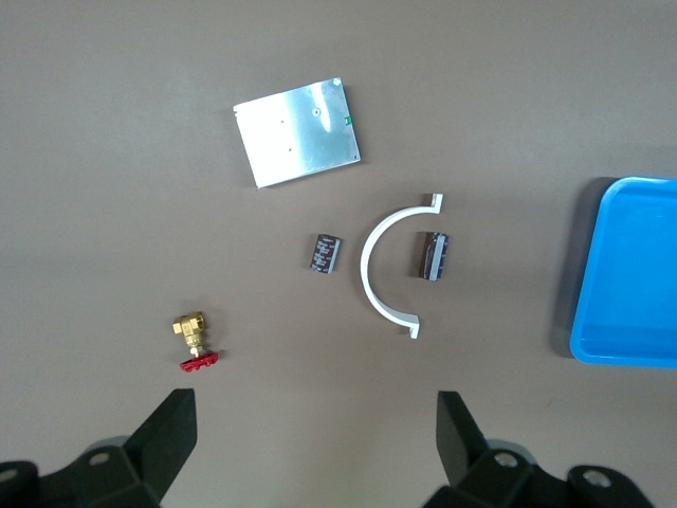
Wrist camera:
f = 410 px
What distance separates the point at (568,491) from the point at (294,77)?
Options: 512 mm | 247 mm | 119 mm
512 mm

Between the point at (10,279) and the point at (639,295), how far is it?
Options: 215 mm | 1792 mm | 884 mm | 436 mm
884 mm

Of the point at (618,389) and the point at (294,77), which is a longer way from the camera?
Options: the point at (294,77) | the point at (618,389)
the point at (618,389)

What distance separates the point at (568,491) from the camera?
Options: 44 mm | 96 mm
96 mm

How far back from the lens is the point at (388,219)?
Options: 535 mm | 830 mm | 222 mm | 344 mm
535 mm

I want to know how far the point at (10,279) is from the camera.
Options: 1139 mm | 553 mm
553 mm

